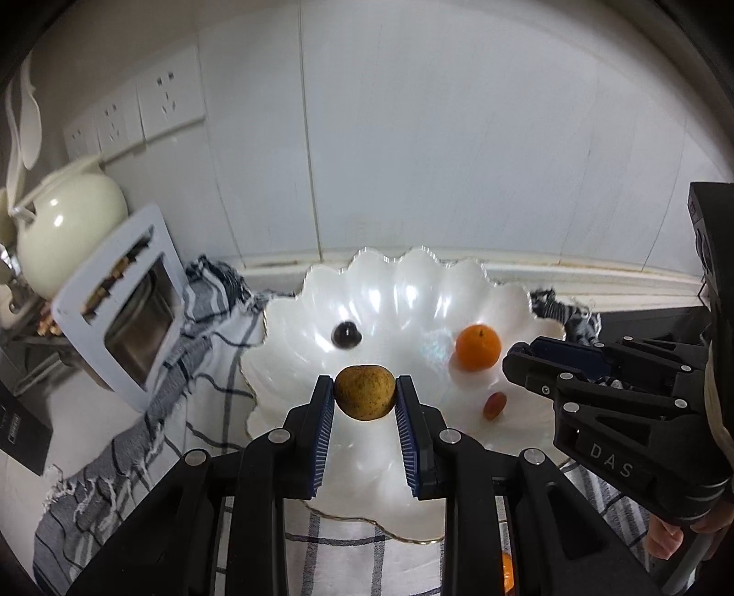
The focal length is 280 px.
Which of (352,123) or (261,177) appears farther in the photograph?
(261,177)

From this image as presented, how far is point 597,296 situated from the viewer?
0.354 metres

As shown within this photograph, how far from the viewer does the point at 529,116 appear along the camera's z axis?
0.208 meters

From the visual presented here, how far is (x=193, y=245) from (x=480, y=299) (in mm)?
363

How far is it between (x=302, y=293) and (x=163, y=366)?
17.6 centimetres

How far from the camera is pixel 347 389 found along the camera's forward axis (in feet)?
0.364

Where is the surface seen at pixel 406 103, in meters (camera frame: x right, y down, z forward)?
(0.041, -0.200, 0.215)

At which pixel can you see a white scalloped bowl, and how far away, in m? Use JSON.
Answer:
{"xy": [401, 262], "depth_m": 0.314}

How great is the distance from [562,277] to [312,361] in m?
0.367

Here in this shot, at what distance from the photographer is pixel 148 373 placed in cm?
24.2

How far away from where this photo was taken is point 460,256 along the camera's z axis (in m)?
0.342

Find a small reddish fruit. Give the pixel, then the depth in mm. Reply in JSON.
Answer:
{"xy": [494, 406], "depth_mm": 223}

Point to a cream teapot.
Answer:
(69, 229)

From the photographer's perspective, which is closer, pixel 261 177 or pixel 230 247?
pixel 261 177

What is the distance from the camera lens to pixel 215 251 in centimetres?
32.7

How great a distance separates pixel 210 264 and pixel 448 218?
28.7cm

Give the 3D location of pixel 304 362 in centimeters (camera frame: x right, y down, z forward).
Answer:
(-5.5, 4.7, 25.6)

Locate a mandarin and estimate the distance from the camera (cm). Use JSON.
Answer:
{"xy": [477, 347], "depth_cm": 24.9}

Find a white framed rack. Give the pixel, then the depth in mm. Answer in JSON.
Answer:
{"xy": [124, 307], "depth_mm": 214}

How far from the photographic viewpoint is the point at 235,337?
309mm

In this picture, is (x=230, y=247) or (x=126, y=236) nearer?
(x=126, y=236)

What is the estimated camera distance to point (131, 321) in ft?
0.735

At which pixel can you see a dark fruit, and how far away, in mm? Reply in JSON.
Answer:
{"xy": [347, 333], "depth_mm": 278}
